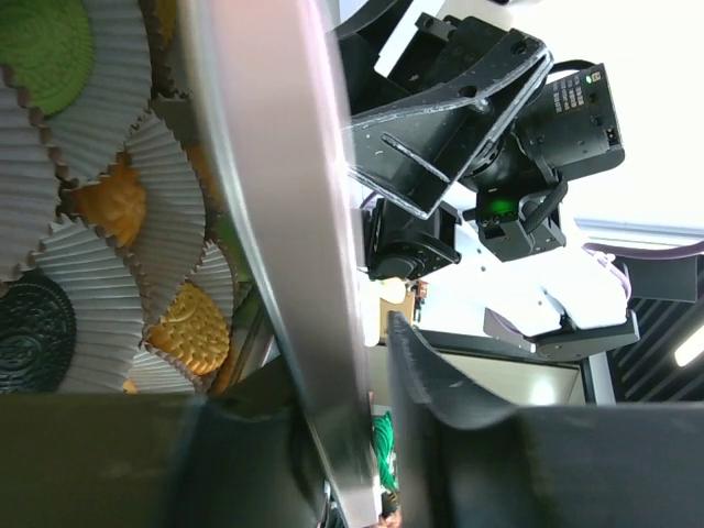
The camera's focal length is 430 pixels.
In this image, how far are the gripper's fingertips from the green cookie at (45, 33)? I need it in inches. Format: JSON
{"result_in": 5}
